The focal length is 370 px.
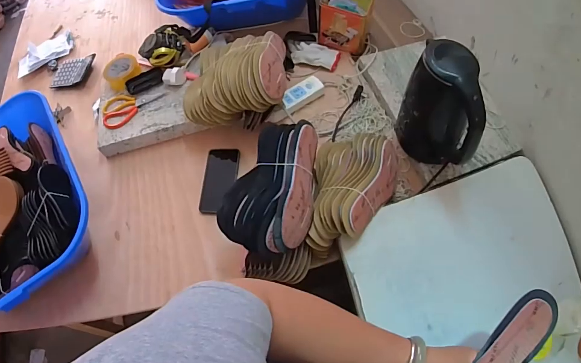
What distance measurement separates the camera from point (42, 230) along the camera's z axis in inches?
27.18

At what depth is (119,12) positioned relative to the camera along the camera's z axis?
119.8cm

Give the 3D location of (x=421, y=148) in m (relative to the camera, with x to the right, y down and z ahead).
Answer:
(0.288, -0.068, 0.772)

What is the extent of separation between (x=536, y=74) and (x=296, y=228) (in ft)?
2.089

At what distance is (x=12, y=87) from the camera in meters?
1.069

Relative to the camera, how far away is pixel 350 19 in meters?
0.902

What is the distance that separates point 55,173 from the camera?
80.5cm

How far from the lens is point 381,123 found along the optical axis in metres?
0.877

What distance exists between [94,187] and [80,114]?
0.284m

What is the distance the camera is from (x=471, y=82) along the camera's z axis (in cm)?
57.9

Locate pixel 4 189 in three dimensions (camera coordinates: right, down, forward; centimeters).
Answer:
(-67.4, 2.5, 69.7)

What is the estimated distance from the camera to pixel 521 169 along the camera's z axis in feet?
2.378

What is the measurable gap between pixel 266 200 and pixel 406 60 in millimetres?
573

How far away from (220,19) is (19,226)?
0.765 metres

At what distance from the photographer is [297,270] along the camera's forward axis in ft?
2.333

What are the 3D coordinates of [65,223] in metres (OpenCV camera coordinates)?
(-0.452, 0.091, 0.652)
